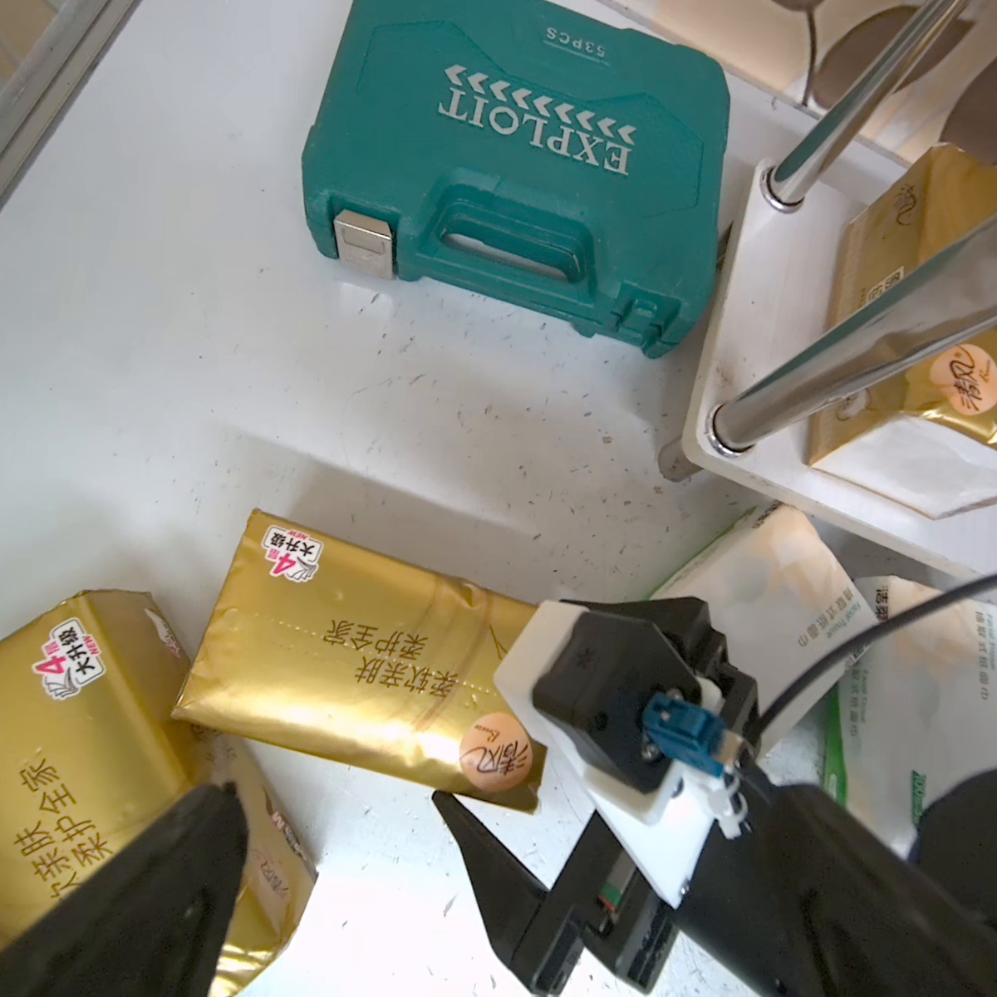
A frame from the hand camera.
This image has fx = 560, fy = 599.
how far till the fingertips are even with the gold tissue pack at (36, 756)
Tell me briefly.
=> About 0.079 meters.
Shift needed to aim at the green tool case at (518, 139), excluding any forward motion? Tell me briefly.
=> 0.007 meters to the right and 0.116 meters up, roughly.
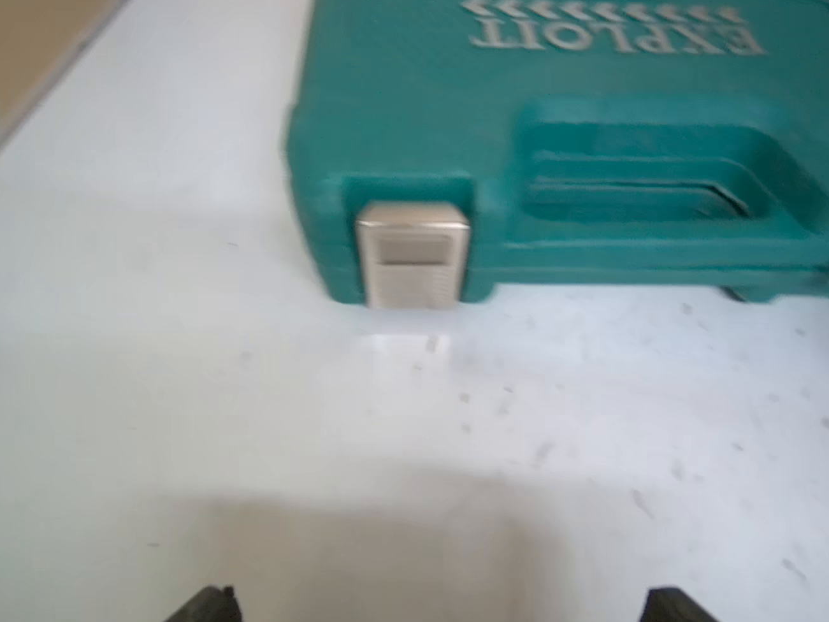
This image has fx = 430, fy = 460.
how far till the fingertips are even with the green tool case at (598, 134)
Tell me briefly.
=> About 0.106 meters.
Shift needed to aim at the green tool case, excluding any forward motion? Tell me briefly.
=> 0.055 meters to the right and 0.089 meters up, roughly.
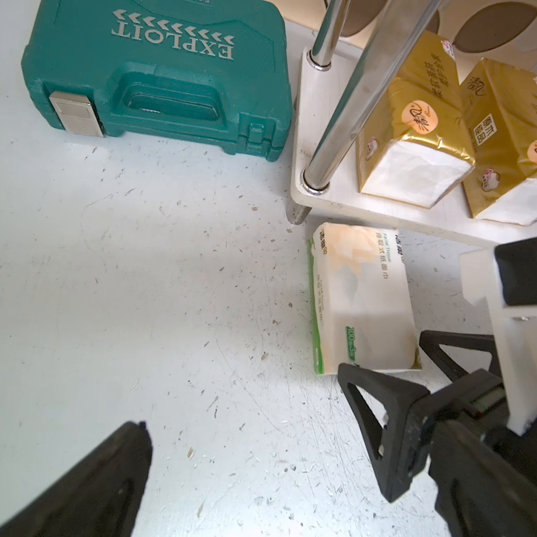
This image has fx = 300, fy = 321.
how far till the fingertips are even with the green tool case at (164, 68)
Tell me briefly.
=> About 0.282 meters.
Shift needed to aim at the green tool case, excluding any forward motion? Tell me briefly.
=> 0.126 meters to the left and 0.119 meters up, roughly.
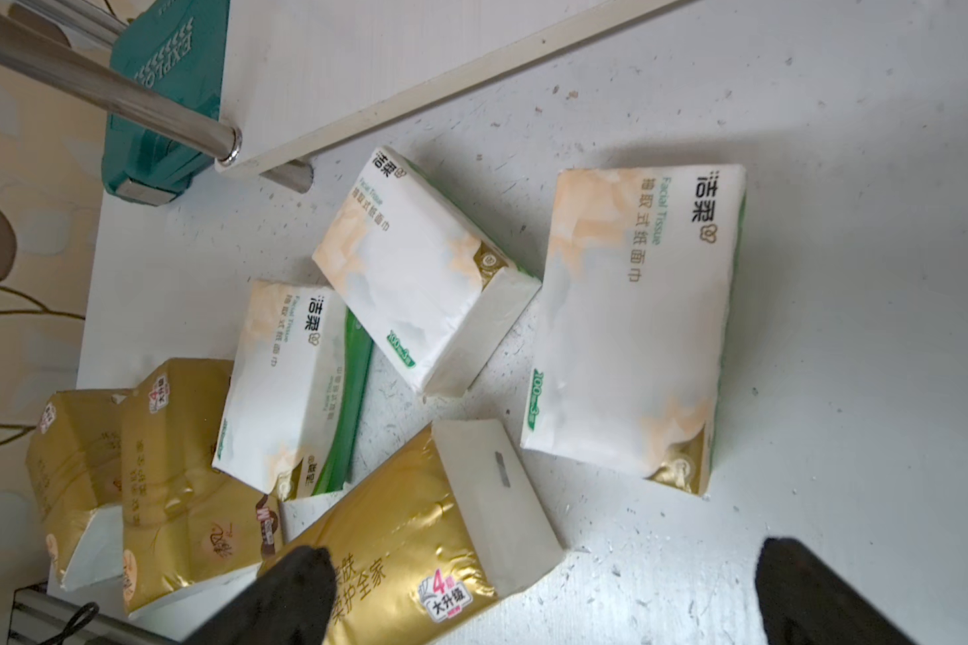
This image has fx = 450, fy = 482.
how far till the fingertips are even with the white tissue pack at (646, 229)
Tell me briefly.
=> About 0.142 meters.
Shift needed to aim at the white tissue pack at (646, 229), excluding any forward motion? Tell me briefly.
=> 0.052 meters to the right and 0.030 meters up, roughly.
